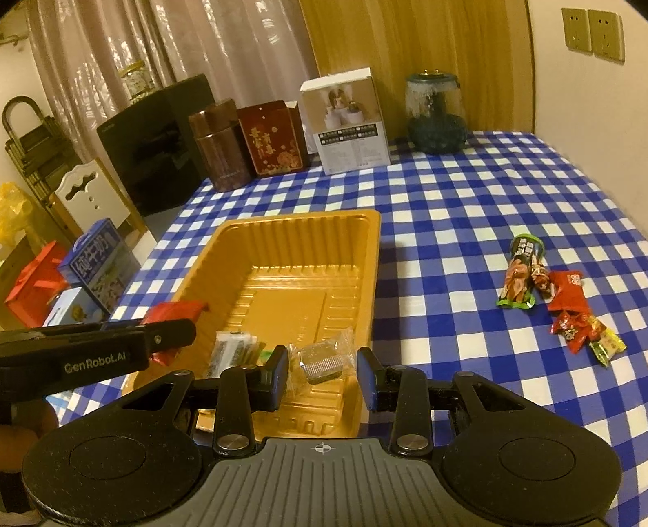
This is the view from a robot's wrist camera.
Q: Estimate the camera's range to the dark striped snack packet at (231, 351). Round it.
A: 29cm
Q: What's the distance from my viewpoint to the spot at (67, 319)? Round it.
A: 61cm
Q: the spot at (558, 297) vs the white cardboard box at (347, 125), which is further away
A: the white cardboard box at (347, 125)
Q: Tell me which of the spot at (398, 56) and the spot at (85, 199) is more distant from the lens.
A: the spot at (85, 199)
